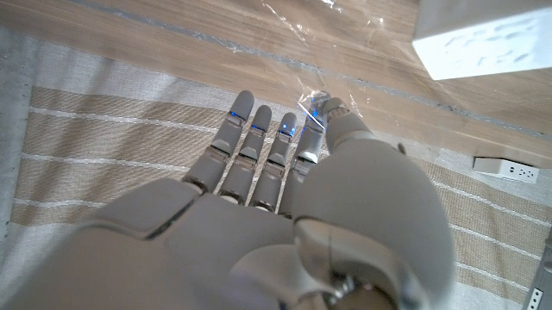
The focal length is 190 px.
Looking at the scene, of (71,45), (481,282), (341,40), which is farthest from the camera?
(481,282)

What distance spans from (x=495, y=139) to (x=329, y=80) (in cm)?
37.8

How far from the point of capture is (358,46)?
0.207m

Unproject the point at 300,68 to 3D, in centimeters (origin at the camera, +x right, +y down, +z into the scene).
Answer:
(4.2, -12.6, 28.4)

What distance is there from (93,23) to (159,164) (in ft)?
0.896

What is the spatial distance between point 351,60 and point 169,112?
0.429m

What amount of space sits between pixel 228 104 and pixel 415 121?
0.425 m

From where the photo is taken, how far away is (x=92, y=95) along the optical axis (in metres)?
0.456

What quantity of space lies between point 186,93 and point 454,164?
2.618ft

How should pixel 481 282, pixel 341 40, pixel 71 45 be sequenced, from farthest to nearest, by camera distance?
pixel 481 282, pixel 71 45, pixel 341 40

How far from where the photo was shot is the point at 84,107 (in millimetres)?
456

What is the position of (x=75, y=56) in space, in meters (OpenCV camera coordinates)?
(-0.461, -0.224, 0.447)

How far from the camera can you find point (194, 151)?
0.486 m

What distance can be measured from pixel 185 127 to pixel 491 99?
1.822 ft

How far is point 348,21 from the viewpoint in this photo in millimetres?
177

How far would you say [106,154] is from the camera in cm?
46.4

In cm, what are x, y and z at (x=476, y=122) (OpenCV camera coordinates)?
(34.9, -5.9, 32.7)

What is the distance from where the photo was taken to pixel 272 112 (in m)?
0.511

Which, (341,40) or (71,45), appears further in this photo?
(71,45)

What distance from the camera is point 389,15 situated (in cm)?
16.0

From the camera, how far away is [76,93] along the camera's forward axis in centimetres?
45.2

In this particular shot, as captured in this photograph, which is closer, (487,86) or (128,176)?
(487,86)

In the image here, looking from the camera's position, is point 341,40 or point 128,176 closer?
point 341,40
